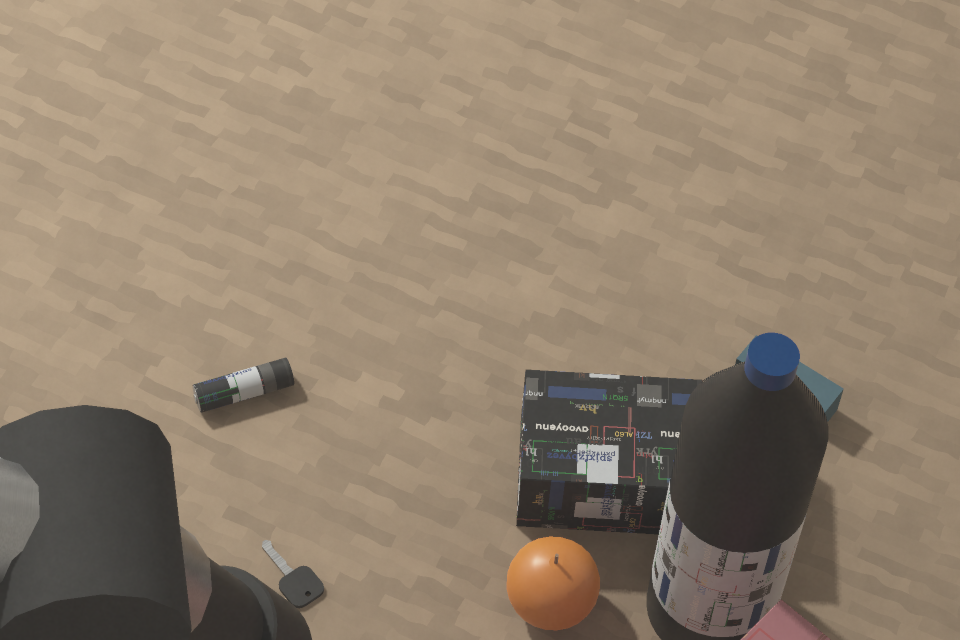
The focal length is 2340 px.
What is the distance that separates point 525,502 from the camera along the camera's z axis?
5.256 feet

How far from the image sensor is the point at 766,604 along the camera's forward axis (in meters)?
1.524

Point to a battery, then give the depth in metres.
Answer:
(243,385), 1.665 metres

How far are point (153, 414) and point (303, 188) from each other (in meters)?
0.228

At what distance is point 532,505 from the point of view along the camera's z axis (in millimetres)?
1605

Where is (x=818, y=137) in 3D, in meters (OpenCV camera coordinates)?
(0.266, -0.143, 1.837)

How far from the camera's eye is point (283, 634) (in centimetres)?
121.9

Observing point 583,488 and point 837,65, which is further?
point 837,65

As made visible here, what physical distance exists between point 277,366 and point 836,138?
0.488m

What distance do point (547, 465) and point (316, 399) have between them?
0.642 ft

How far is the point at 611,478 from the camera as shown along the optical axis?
1.580m

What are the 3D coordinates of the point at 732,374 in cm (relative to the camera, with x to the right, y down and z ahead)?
(14.8, 3.2, 137.7)

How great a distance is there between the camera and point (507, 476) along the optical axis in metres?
1.653

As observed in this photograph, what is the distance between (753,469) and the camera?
1.378 meters

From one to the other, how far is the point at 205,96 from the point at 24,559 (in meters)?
0.845

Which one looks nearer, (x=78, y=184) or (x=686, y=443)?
(x=686, y=443)

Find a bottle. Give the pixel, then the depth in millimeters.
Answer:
(736,496), 1395 millimeters

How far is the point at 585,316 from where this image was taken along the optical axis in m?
1.733

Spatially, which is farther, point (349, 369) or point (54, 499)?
point (349, 369)
